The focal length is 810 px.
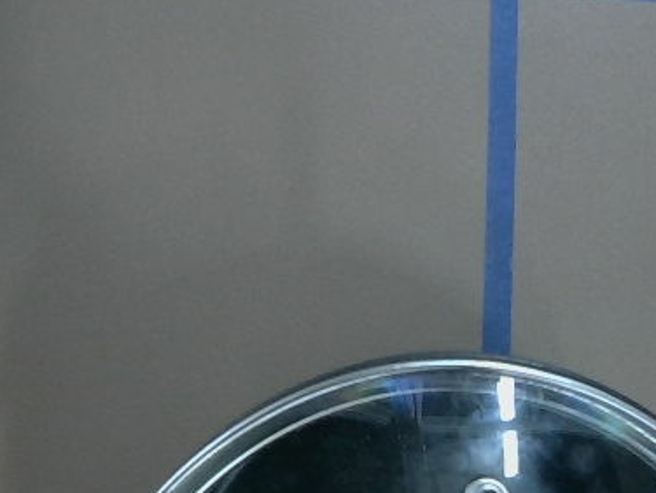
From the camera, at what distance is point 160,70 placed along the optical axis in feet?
0.917

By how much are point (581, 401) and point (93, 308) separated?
0.513 feet

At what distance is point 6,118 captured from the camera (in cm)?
27.6

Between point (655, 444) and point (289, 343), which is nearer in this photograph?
point (655, 444)

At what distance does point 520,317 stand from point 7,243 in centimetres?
16.9

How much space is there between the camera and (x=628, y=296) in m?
0.274

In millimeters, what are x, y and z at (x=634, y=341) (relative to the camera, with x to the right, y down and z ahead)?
(106, 33, 272)

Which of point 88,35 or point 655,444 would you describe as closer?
point 655,444

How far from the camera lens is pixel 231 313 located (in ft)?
0.888

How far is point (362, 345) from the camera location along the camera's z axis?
0.270 m

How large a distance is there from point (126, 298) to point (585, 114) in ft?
0.551

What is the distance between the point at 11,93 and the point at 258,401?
127mm

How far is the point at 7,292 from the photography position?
0.886ft

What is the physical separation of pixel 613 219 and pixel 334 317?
0.103 metres

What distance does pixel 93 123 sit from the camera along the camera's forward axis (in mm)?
277

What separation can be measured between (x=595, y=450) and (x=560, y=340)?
0.060 m

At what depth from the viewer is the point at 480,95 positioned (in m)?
0.281

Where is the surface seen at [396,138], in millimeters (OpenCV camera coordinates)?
(23, -37, 279)

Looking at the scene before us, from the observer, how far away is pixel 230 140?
0.277 m

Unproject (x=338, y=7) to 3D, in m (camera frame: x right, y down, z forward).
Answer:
(0.004, -0.081, 0.283)
